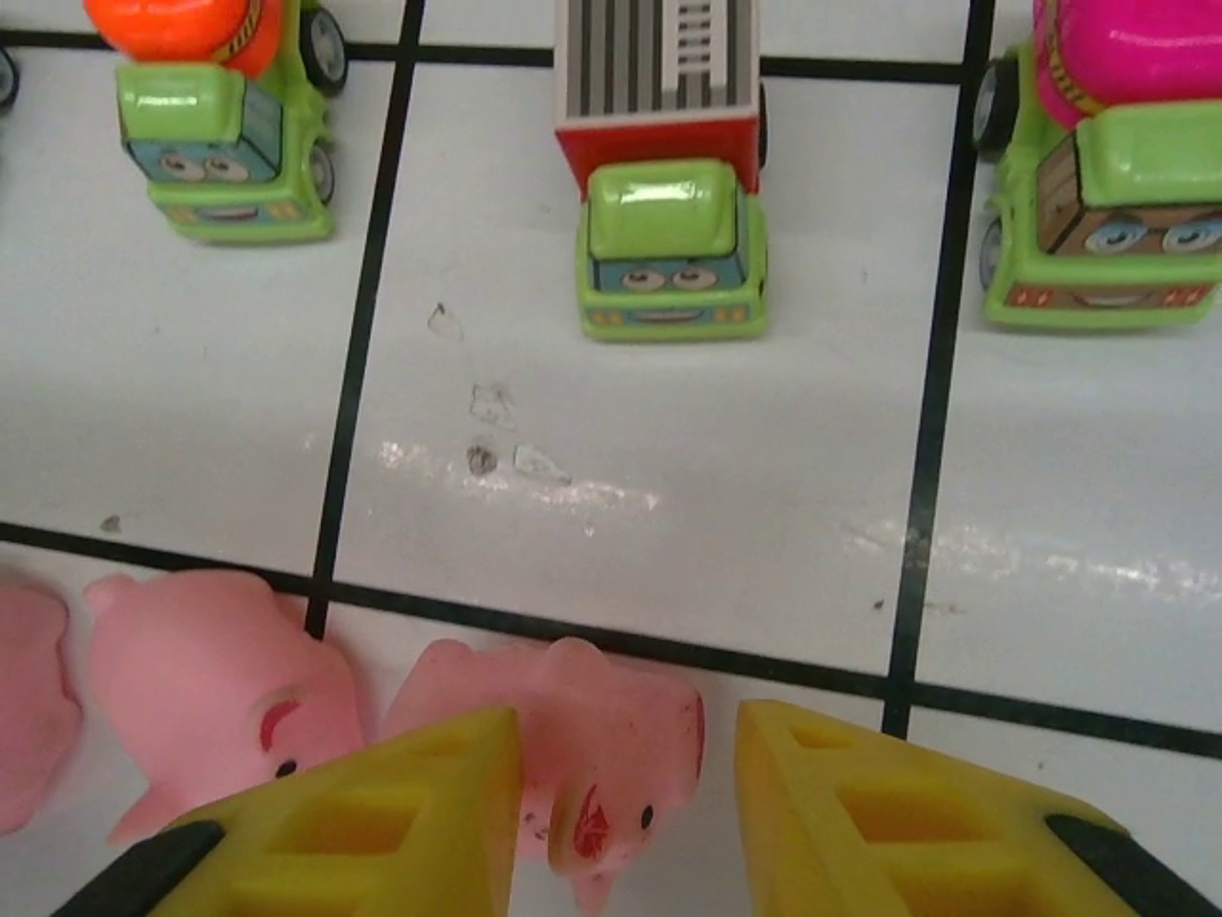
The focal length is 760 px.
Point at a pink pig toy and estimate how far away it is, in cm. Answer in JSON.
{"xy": [613, 736], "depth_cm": 10.7}
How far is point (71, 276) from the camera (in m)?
0.15
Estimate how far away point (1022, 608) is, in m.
0.12
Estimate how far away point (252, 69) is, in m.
0.12
